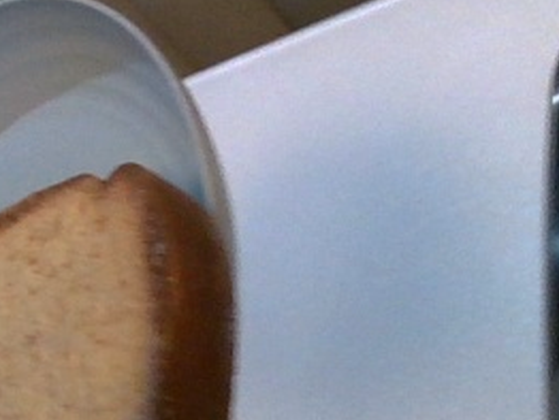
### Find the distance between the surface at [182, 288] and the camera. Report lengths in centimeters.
Roughly 17.4 centimeters from the viewpoint.

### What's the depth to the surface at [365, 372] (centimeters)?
Somewhere near 51.8 centimeters.

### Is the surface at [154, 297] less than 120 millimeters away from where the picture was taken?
No

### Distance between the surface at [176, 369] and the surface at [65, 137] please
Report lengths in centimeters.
Roughly 9.9 centimeters in a straight line.

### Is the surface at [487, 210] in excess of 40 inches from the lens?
No

